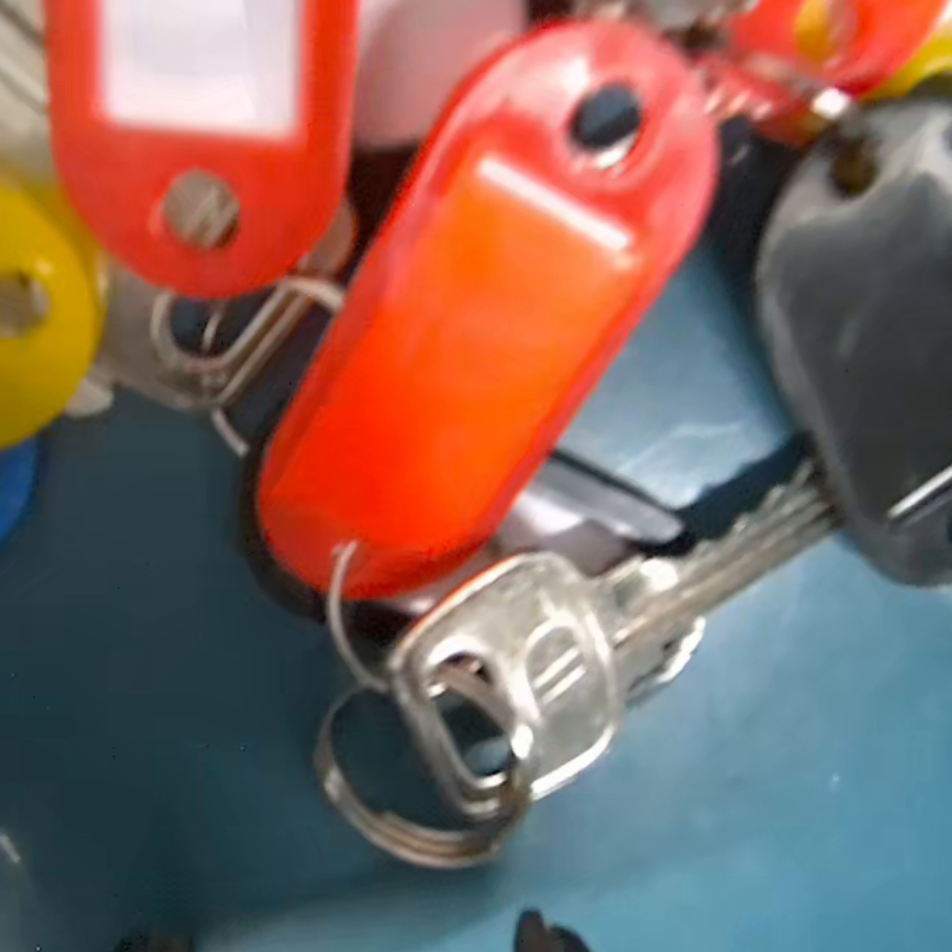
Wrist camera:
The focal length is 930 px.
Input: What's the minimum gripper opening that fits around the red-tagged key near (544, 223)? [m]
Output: 0.019 m
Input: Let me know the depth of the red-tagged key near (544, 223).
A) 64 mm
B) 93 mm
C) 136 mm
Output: A) 64 mm
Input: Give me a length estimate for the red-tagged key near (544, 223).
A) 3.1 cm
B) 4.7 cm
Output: B) 4.7 cm
